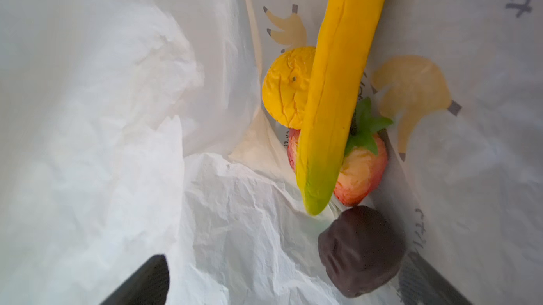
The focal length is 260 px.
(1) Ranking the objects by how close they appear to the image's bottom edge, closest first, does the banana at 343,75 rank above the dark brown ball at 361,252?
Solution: No.
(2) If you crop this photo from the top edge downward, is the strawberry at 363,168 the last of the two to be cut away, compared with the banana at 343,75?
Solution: Yes.
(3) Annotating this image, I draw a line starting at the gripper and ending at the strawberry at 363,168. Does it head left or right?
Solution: Right.
